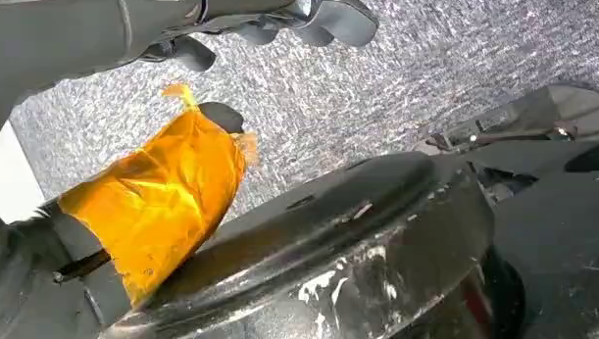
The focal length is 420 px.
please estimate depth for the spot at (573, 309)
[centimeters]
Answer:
I'd estimate 11.7 cm.
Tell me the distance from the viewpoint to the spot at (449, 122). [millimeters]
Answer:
Estimated at 859 mm.
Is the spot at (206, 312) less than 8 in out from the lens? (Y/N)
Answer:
Y
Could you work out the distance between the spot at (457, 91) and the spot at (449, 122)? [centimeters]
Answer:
roughly 6.4 cm
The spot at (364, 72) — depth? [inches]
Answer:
35.9 in, roughly.
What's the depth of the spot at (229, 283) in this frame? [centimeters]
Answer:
Looks like 9.6 cm.
